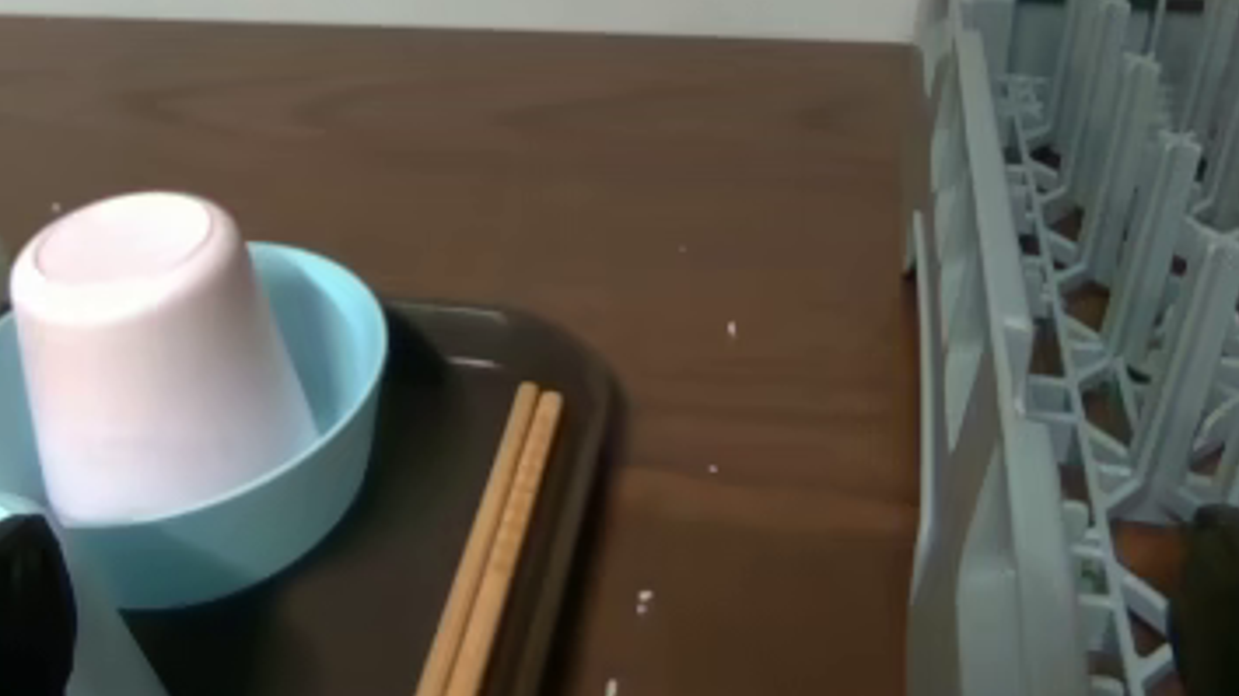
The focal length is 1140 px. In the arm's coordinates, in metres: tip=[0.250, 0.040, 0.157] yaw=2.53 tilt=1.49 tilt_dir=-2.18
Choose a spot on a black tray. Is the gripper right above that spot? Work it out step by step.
Black tray: pixel (292, 666)
Where the gripper would land: below the picture
Gap right in the picture ≈ -0.085 m
Gap up in the picture ≈ 0.123 m
Picture right, in the arm's axes = (cos(yaw), sin(yaw)) = (cos(2.53), sin(2.53)) = (-0.819, 0.574)
Picture up, in the arm's axes = (-sin(yaw), cos(yaw)) = (-0.574, -0.819)
Move = gap right * picture right + gap up * picture up = -0.085 * (-0.819, 0.574) + 0.123 * (-0.574, -0.819) = (-0.001, -0.150) m
Goal = tip + move = (0.250, 0.040) + (-0.001, -0.150) = (0.249, -0.110) m
Length of the move = sqrt((-0.001)^2 + (-0.150)^2) = 0.150 m
Lined up (within 0.02 m)? 0.150 >= 0.02, so no
